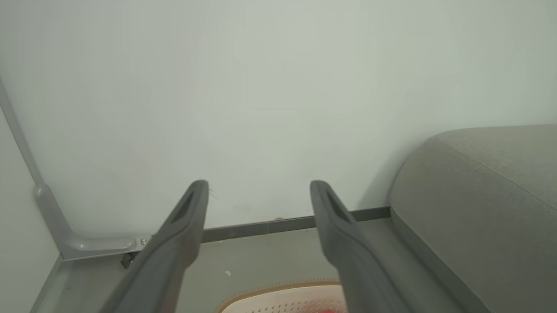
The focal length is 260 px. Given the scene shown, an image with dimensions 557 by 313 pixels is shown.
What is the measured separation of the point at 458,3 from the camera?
544 millimetres

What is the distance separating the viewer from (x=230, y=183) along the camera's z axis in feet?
2.08

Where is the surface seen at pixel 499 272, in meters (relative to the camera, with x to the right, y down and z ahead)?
(0.397, 0.208, 0.467)

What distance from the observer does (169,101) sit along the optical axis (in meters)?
0.49

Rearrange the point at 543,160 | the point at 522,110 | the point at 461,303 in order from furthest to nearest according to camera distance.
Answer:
1. the point at 522,110
2. the point at 461,303
3. the point at 543,160

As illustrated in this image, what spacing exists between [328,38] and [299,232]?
0.53 meters

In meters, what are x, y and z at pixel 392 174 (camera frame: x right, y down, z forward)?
(0.333, 0.053, 0.770)

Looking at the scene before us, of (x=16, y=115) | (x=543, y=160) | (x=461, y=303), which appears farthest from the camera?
(x=461, y=303)

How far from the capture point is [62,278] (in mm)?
559

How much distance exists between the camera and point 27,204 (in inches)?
17.25

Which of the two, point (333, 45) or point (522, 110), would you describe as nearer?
point (333, 45)

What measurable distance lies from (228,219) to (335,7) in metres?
0.55

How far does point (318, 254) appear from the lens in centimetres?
70.7

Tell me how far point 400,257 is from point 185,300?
0.56 m

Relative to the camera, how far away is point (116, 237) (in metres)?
0.59

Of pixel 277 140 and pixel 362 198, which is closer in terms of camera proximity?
pixel 277 140

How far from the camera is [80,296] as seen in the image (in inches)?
21.08

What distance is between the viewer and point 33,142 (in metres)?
0.45

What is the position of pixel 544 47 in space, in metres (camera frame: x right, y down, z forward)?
(0.693, -0.285, 0.660)

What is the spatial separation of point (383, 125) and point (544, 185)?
318mm

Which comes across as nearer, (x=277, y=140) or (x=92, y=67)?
(x=92, y=67)

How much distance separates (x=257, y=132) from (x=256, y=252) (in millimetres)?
331

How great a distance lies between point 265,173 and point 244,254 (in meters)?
0.23
